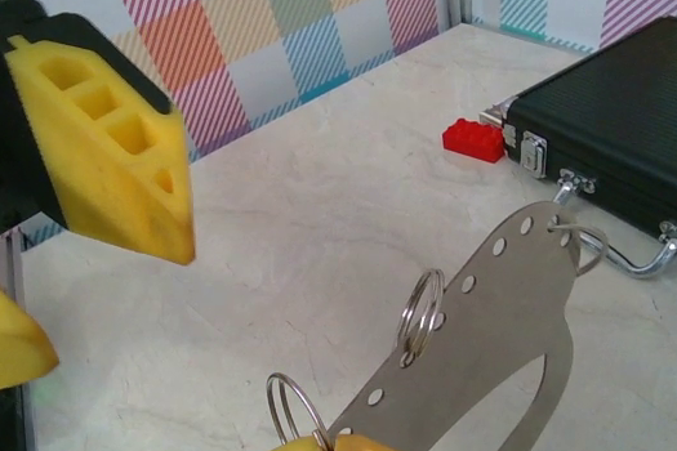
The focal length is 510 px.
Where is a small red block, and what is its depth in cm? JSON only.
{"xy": [475, 139], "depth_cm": 51.3}
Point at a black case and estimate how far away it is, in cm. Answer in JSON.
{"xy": [641, 119], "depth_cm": 39.4}
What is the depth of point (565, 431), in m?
0.311
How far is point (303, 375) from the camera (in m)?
0.393
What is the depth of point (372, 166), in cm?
56.1
